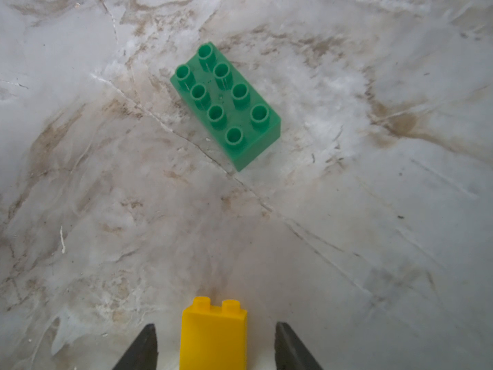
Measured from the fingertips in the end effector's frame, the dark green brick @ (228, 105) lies 0.5 centimetres to the right, 7.7 centimetres up and 7.1 centimetres forward.
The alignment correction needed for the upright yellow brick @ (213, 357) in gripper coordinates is 0.2 centimetres to the left and 2.3 centimetres down.
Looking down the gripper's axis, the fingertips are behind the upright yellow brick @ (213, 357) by 0.6 centimetres.
